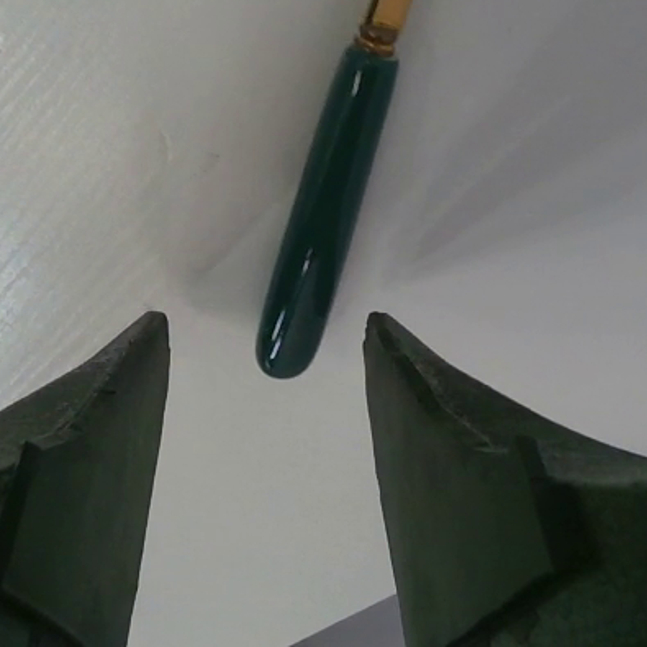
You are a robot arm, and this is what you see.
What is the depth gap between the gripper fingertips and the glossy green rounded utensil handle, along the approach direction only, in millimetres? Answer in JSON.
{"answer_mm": 11}

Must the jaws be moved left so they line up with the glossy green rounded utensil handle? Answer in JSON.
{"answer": false}

